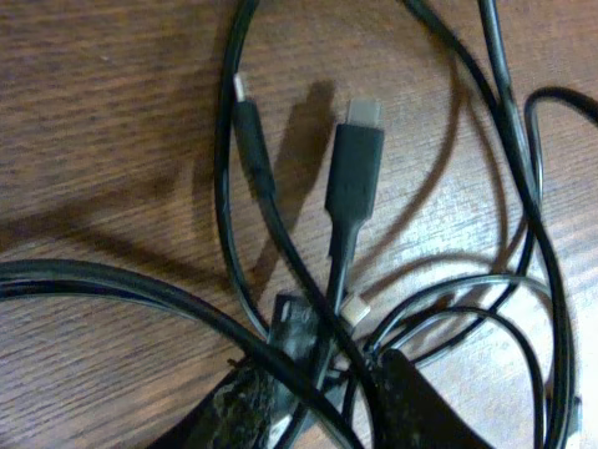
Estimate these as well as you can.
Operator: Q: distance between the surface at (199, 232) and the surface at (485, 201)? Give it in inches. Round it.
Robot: about 4in
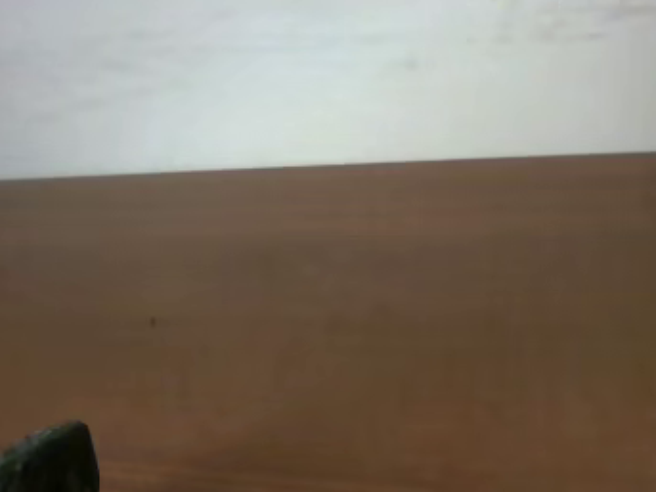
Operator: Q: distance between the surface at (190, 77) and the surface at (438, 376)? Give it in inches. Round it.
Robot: about 17in
